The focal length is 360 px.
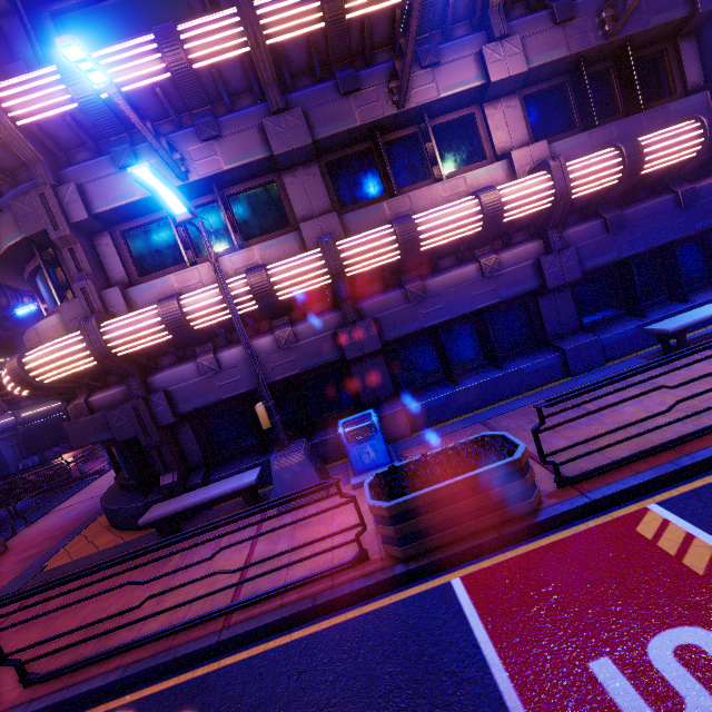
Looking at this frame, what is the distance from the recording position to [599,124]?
830 centimetres

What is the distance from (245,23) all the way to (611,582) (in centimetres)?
1015

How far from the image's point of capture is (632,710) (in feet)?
8.66

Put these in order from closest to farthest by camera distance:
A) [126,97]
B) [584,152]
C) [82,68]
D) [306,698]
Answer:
[306,698] < [82,68] < [126,97] < [584,152]

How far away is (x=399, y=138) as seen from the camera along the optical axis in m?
8.50

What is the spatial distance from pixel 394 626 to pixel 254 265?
699 cm

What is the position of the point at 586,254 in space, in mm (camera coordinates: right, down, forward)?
(5486, -2419, 8461)

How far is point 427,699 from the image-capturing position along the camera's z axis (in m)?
3.17

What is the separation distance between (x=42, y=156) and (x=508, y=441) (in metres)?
10.3

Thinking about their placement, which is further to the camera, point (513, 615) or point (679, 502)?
point (679, 502)

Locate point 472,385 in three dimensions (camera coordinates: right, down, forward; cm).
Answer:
(281, 71, 860)

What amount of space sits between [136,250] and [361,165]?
18.8 feet

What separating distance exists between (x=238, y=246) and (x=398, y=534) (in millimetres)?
6744

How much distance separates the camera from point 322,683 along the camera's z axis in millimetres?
3631

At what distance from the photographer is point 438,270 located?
8406mm

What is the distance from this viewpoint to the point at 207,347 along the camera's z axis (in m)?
8.15

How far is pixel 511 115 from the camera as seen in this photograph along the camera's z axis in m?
8.41

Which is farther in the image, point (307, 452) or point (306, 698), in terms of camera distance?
point (307, 452)

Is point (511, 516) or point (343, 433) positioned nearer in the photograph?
point (511, 516)

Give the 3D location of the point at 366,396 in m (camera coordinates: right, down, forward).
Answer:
(0.26, 1.01, 8.88)

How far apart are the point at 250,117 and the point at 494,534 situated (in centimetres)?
897

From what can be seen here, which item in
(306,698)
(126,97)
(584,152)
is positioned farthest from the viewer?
(584,152)

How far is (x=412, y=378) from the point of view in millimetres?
9211
